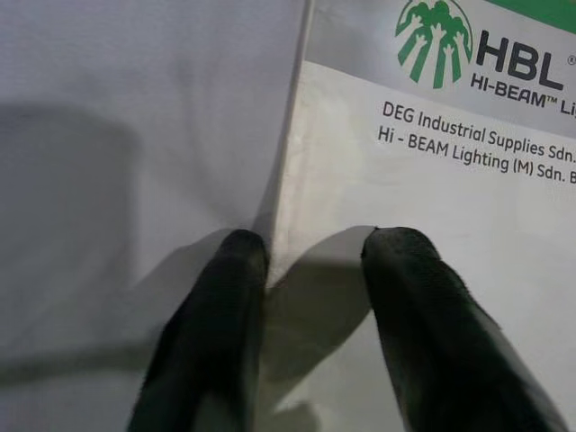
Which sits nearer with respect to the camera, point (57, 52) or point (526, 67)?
point (57, 52)

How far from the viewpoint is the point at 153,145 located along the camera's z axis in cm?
10.0

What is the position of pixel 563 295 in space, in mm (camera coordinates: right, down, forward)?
(88, 26, 116)

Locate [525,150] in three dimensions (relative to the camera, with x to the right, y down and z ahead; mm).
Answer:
(76, -21, 117)

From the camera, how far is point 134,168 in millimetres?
99

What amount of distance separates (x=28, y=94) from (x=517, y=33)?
0.144 meters

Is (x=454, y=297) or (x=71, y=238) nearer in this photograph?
(x=454, y=297)

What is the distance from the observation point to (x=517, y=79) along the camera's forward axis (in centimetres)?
11.6

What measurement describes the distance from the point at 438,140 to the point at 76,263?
0.358 ft

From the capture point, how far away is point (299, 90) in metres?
0.103

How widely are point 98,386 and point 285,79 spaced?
9.8 centimetres

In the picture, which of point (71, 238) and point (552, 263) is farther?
point (552, 263)

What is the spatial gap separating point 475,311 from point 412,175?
0.054m

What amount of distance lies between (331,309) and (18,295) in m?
0.082

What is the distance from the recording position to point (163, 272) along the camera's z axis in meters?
0.100

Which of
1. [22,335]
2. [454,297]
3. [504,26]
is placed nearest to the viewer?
[454,297]

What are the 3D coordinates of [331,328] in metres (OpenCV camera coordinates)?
(0.011, 0.031, 0.102)

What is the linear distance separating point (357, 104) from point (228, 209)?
0.048m

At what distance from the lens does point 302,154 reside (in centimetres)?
10.3

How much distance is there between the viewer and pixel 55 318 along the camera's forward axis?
9.3 centimetres

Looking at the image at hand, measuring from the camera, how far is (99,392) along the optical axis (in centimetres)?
9.6

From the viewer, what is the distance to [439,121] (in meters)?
0.111

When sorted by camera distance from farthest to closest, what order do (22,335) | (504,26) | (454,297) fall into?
(504,26)
(22,335)
(454,297)
